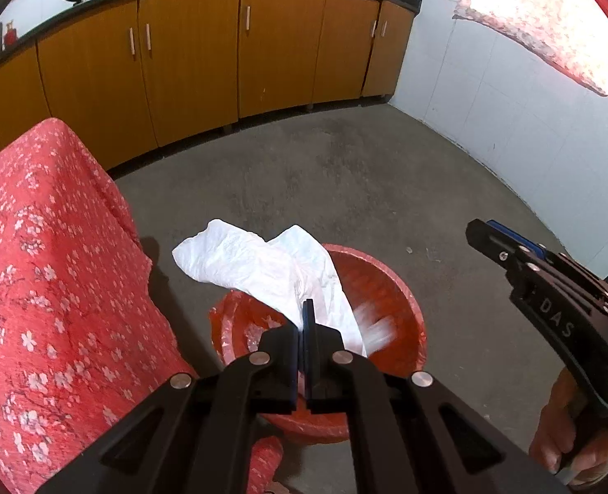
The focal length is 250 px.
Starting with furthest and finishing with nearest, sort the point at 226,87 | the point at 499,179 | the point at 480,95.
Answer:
the point at 499,179, the point at 480,95, the point at 226,87

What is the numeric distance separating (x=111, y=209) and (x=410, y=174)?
1.098 m

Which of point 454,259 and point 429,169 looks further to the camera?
point 429,169

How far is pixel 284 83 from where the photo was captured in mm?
1014

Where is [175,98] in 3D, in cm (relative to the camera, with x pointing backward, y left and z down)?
(-76.6, 49.5, -57.3)

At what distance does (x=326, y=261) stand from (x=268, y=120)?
47.75 inches

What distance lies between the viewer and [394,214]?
2.830 feet

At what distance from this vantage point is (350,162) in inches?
40.17

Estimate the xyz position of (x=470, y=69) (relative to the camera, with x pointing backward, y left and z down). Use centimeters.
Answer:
(-96.7, -98.1, -103.6)

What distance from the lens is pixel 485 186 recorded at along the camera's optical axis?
1099 mm

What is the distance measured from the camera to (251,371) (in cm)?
7.1

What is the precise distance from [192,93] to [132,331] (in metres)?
0.948

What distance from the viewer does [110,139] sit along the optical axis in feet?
2.274

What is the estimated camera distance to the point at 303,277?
147mm

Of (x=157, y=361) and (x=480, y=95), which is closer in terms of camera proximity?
(x=157, y=361)

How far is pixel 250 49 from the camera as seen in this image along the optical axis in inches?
30.88

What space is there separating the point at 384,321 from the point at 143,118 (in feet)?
3.378

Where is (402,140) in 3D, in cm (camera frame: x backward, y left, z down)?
(-122.5, -53.6, -57.7)

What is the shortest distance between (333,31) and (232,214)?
1016 mm

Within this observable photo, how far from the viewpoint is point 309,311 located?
116 mm

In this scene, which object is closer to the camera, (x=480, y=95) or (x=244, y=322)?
(x=244, y=322)

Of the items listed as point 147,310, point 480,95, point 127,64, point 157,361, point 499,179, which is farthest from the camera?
point 499,179

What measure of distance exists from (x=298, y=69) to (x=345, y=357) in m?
1.270
